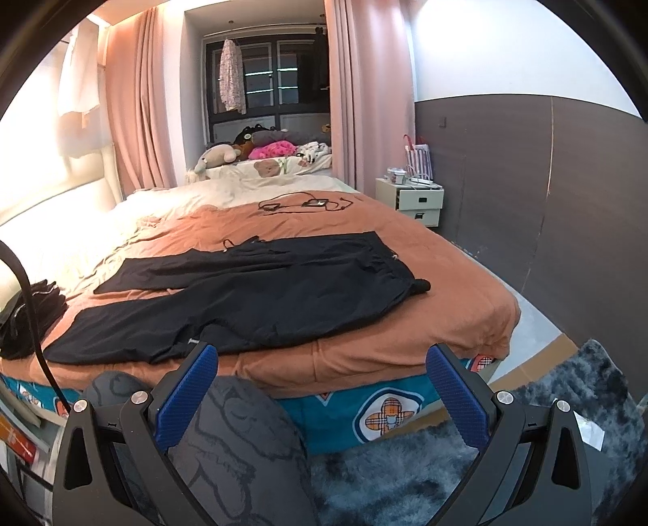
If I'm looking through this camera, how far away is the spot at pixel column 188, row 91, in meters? Roughly 1.484m.
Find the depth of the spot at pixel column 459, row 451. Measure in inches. The spot at pixel column 459, row 451 sits about 18.7in away.
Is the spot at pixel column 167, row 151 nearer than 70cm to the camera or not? no
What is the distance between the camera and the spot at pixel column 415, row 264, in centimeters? It's roughly 57.2cm from the lens.
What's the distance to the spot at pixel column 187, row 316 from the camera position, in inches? Roughly 15.5in from the viewpoint.
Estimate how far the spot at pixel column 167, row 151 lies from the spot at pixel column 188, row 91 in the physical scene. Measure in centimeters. Close to 59.3cm.
